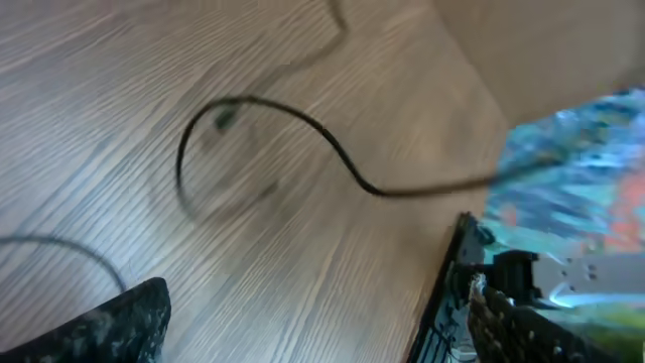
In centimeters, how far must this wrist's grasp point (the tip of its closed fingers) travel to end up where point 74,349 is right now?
5.7

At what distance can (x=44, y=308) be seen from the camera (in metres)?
0.273

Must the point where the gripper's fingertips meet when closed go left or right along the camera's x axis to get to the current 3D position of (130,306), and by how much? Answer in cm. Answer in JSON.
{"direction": "left", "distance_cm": 4.4}

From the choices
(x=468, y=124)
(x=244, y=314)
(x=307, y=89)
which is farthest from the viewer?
(x=468, y=124)

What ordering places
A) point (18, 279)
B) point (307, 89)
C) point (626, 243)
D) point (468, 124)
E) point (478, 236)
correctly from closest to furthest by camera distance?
1. point (18, 279)
2. point (307, 89)
3. point (478, 236)
4. point (468, 124)
5. point (626, 243)

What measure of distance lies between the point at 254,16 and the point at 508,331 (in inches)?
19.98

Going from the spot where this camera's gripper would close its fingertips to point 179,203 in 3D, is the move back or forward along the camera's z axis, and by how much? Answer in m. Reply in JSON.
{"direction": "forward", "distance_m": 0.260}

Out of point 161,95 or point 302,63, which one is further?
point 302,63

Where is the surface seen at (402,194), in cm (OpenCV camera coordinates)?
(13.8, 2.0, 57.1)

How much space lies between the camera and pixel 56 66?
319 millimetres

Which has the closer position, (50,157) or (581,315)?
(50,157)

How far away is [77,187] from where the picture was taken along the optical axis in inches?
12.02

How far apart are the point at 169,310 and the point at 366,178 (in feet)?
1.467

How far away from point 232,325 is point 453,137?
0.581 meters

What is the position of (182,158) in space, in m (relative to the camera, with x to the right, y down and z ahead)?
(-0.159, -0.027, 0.369)

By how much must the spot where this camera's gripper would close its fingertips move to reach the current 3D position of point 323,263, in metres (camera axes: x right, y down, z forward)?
(0.000, 0.076, 0.348)

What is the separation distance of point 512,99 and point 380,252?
0.647 metres

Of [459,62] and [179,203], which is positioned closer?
[179,203]

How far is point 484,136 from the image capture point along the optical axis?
799 millimetres

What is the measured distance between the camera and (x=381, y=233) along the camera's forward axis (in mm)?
519

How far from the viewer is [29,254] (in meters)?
0.275

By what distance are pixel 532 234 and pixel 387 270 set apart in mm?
864

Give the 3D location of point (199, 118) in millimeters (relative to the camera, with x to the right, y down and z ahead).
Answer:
(-149, -76, 391)

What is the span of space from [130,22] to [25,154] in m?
0.184

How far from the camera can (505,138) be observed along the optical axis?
864mm

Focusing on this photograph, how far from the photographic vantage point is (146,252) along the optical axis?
12.82 inches

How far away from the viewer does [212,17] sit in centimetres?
43.5
